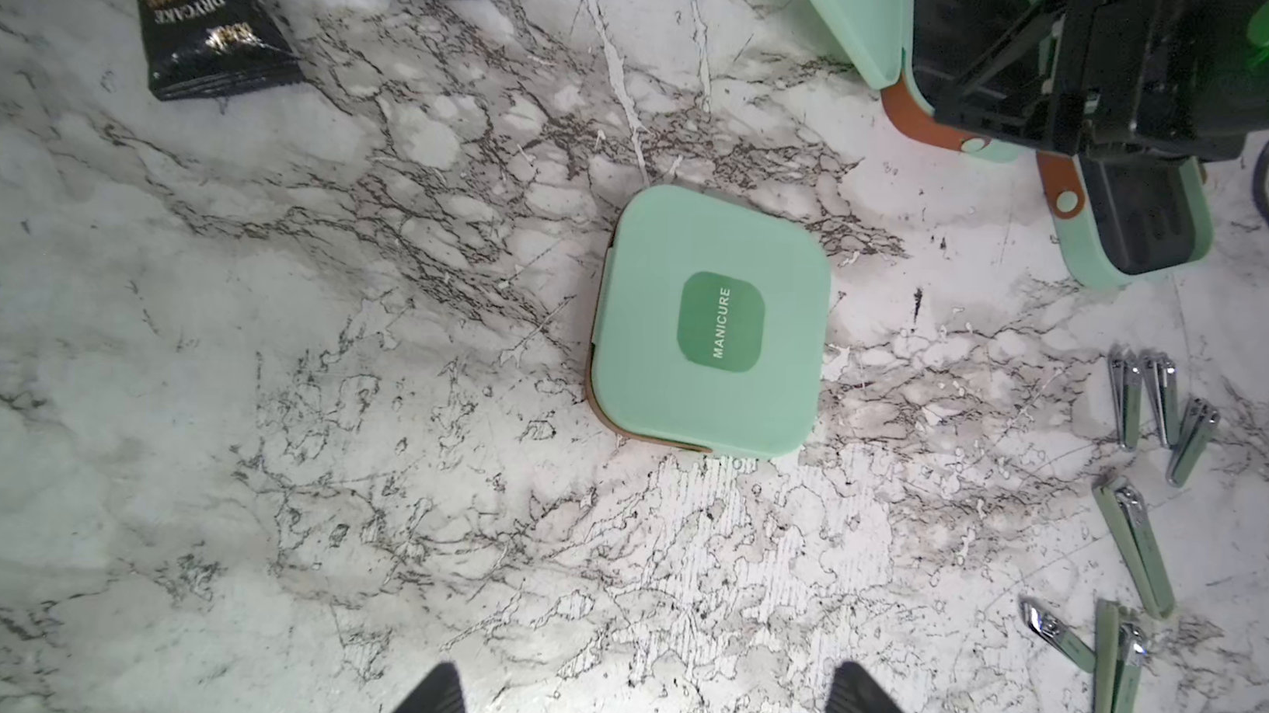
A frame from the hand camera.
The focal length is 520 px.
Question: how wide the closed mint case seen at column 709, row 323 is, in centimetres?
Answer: It's about 10.5 centimetres across.

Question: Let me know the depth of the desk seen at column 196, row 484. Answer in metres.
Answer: I'd estimate 0.200 metres.

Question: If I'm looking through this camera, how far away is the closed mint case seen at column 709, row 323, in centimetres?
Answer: 22.6 centimetres or so.

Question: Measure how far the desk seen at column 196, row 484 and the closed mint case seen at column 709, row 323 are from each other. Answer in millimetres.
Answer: They're about 212 millimetres apart.

